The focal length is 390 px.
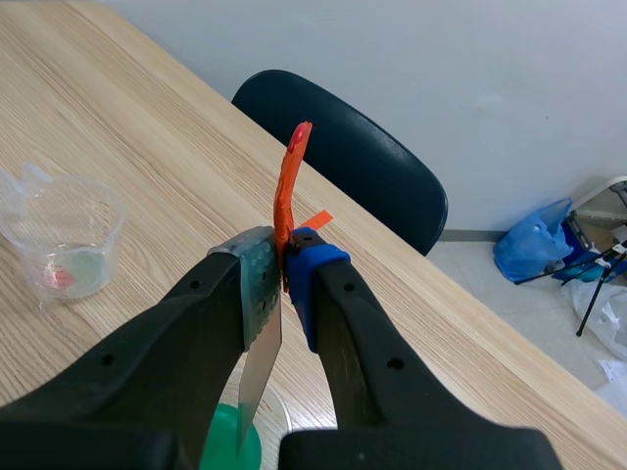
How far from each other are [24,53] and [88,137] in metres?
0.213

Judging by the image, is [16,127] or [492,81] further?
[492,81]

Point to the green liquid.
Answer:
[230, 442]

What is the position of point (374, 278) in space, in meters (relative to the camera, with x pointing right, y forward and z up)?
(0.075, 0.518, -0.062)

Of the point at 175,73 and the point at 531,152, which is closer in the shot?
the point at 175,73

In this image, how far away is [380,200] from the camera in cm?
62.6

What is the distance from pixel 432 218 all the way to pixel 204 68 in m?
0.660

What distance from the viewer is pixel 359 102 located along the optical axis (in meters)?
1.089

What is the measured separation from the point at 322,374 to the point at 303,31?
796 mm

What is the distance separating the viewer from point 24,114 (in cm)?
50.0

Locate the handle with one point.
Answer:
(286, 201)

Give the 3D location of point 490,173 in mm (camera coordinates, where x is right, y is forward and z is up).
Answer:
(669, 1492, 229)

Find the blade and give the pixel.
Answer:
(257, 367)

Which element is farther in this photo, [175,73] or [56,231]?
[175,73]

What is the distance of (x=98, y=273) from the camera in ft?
1.121

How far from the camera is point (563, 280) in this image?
1927 millimetres

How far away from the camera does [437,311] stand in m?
0.516

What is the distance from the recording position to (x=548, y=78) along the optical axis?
1.184m

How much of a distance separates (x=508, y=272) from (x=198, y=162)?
1.685 meters

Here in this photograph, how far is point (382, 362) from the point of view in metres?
0.065
